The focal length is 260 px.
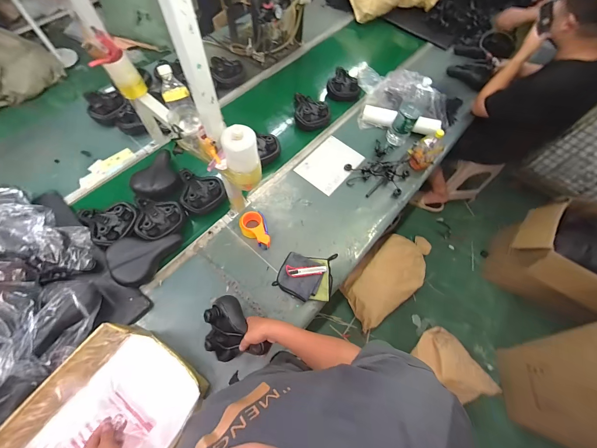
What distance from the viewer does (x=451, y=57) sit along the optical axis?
1617 mm

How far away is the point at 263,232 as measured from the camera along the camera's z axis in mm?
1016

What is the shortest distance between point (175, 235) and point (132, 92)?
52.8 cm

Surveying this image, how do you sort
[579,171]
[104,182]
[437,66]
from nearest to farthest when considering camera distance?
[104,182], [437,66], [579,171]

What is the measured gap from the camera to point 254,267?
1.003 meters

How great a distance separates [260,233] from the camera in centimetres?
101.5

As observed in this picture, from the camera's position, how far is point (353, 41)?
188.2cm

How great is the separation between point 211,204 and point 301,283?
19.41 inches

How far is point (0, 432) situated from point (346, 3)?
99.79 inches

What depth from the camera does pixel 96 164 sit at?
3.855 ft

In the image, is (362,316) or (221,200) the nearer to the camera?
(221,200)

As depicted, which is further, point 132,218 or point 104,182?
point 104,182

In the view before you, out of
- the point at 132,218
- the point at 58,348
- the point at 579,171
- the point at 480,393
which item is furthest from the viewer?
the point at 579,171

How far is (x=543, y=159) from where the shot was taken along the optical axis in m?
2.014

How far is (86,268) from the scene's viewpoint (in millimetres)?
915

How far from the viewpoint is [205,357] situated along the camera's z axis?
0.870 m

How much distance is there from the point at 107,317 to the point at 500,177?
2467mm

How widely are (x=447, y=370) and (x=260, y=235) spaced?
3.487 feet

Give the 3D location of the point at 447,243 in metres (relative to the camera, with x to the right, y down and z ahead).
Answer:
(1.079, 0.147, 1.906)

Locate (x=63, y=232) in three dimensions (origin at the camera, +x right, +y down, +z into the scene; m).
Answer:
(-0.852, 0.034, 0.951)

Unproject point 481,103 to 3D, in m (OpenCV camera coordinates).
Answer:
(0.978, -0.639, 1.402)

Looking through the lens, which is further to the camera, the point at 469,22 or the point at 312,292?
the point at 469,22

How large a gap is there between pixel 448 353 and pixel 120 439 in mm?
1276
